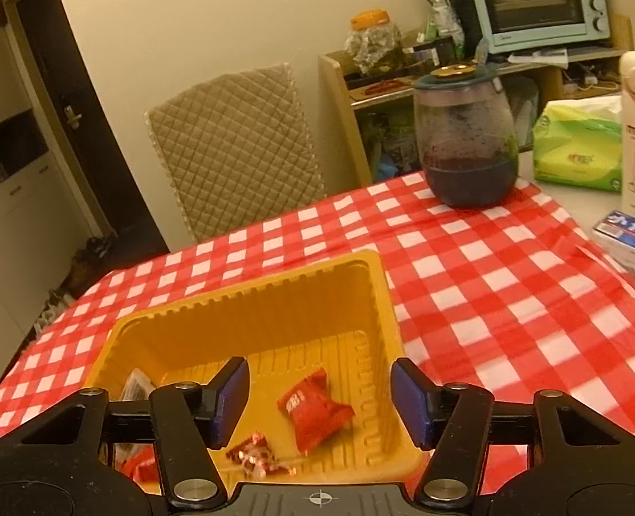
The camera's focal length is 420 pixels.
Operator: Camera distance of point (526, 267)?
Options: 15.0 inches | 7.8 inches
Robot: 15.0 inches
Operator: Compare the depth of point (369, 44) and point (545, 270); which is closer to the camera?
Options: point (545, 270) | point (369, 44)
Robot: point (545, 270)
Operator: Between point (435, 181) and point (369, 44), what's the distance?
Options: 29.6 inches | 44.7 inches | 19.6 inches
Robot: 29.6 inches
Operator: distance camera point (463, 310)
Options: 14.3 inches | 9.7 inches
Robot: 14.3 inches
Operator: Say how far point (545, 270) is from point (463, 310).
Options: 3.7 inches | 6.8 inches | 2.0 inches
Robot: 3.7 inches
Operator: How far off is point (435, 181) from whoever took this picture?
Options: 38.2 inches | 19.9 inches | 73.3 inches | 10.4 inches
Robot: 19.9 inches
